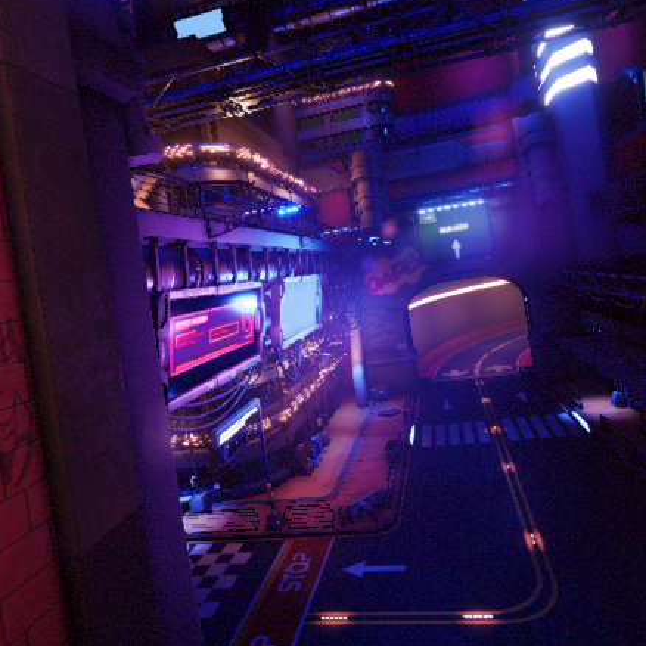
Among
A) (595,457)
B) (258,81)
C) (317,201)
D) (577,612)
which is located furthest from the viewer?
(317,201)

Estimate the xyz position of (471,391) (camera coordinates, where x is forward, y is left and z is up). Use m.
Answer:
(47.76, -14.93, -6.61)

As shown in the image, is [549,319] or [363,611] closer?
[363,611]

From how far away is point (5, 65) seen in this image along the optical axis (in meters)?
5.74

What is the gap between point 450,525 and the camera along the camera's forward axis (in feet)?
82.5

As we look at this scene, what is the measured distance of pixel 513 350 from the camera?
207 feet

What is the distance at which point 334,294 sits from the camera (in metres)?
37.2

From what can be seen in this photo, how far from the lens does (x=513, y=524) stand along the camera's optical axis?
79.6ft

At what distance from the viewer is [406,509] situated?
2754cm

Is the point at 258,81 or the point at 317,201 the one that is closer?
the point at 258,81

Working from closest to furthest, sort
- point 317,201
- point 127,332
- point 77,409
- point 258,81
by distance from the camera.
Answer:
point 77,409 → point 127,332 → point 258,81 → point 317,201

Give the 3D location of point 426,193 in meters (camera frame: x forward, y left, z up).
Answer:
(49.49, -11.31, 14.17)

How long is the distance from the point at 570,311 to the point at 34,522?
48.4 m

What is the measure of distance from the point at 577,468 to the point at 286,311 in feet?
66.5

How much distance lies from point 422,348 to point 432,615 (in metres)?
45.5

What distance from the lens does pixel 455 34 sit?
21.6m

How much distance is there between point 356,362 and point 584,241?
24859mm

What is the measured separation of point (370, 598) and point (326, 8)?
56921mm

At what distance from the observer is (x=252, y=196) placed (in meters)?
32.7

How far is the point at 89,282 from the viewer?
6.83 m

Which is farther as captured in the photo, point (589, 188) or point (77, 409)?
point (589, 188)

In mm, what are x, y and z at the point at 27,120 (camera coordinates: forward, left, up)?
(5990, 3805, 2640)

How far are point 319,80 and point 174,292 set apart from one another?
1740 cm
